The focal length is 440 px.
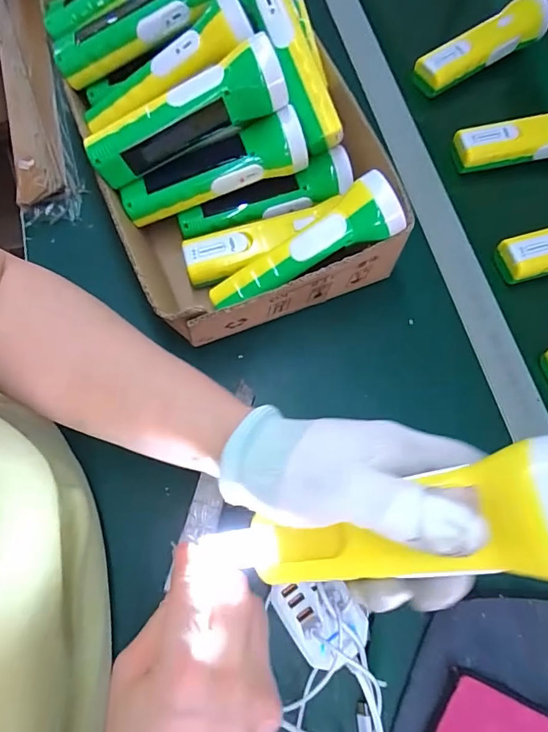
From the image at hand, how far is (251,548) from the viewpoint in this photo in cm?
25.2

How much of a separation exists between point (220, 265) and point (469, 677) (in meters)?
0.371

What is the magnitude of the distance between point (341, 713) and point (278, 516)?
8.11 inches

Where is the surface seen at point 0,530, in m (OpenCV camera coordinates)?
(-0.130, 0.078, 0.206)

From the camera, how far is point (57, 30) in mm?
406

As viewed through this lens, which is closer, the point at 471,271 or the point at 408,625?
the point at 408,625

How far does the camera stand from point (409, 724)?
31.2 cm

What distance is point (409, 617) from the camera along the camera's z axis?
33.8 cm

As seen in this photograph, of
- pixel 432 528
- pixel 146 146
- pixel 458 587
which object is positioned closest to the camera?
pixel 432 528

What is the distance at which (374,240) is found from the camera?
357 mm

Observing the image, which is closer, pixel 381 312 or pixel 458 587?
pixel 458 587

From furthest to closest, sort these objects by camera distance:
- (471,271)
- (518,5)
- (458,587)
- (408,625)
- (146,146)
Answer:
(518,5)
(471,271)
(146,146)
(408,625)
(458,587)

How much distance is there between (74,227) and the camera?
0.447 meters

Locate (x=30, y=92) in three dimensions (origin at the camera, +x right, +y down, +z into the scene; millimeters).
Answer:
(-256, -287, 463)

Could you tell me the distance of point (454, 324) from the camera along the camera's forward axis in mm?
433

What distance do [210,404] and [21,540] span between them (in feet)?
0.379

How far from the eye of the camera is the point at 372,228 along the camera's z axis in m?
0.354

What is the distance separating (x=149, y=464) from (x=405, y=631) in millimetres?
236

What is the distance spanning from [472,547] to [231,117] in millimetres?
362

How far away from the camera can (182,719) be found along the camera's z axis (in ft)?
0.631

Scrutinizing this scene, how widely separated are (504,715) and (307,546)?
0.734 feet

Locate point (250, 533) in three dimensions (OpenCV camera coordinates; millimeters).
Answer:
(-14, 96, 253)

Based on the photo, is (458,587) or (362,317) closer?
(458,587)
